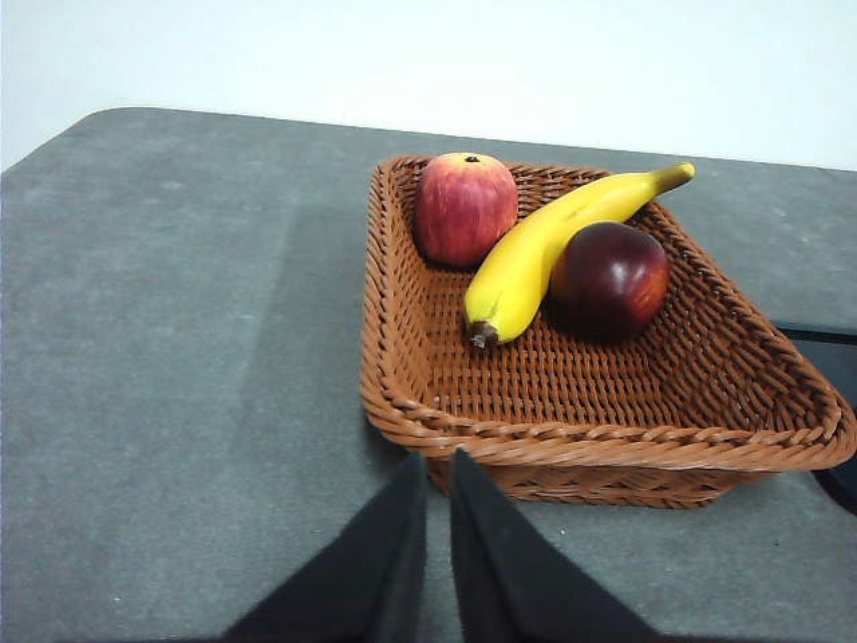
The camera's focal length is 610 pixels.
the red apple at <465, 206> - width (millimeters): 68
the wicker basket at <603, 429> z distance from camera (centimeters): 21.7
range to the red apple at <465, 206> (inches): 15.0
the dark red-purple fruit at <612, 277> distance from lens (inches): 12.9
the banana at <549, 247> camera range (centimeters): 36.9
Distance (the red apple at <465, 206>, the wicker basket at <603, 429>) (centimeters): 20.1
